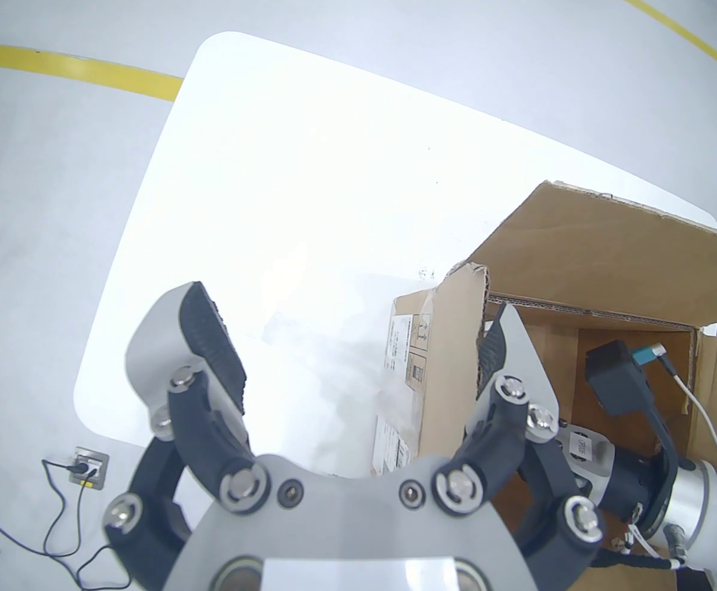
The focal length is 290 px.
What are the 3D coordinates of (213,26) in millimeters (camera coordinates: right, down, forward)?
(-557, -1037, 1010)

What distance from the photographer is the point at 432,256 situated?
41.5 cm

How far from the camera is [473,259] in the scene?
19.4 centimetres

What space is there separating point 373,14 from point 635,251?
148.3 cm

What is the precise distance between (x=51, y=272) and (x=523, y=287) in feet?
4.343

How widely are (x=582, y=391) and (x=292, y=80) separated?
62.2cm

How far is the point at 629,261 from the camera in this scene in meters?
0.179

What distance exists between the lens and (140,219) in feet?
1.181

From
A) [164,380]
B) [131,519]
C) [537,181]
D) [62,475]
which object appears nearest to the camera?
[131,519]

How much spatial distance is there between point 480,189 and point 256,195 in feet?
1.078

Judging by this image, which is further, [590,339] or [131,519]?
[590,339]

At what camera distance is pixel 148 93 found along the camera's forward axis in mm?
969

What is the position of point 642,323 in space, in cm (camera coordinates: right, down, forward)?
(28.1, 2.8, 27.1)

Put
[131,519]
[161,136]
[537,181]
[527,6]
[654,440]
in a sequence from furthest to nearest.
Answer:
1. [527,6]
2. [537,181]
3. [161,136]
4. [654,440]
5. [131,519]

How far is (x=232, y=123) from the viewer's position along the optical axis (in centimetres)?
38.5

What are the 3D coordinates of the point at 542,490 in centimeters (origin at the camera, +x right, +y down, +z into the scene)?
(4.8, 5.1, 7.3)

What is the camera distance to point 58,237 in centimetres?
88.3

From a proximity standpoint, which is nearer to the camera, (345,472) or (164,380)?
(164,380)

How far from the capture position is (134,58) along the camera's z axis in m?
0.959

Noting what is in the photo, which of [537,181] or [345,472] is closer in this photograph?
[345,472]

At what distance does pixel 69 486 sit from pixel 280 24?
180.9 cm

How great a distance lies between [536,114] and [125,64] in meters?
1.661

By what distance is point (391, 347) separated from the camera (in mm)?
363
